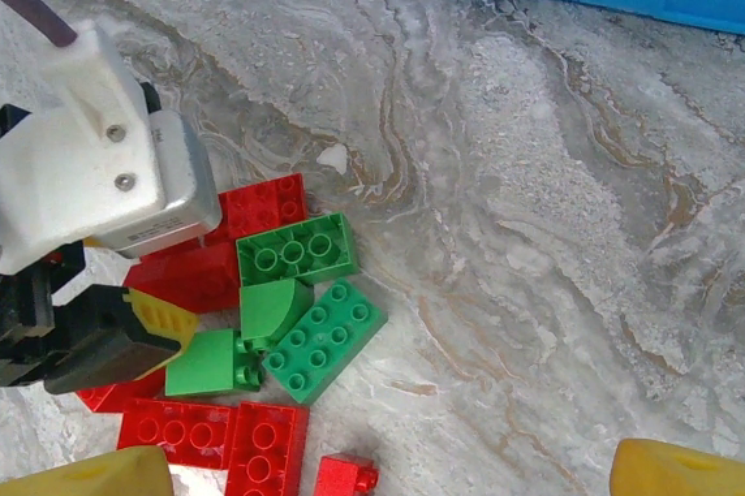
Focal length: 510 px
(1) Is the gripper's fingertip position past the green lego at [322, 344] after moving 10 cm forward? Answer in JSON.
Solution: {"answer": false}
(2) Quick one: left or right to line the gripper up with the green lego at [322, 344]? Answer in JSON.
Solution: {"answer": "left"}
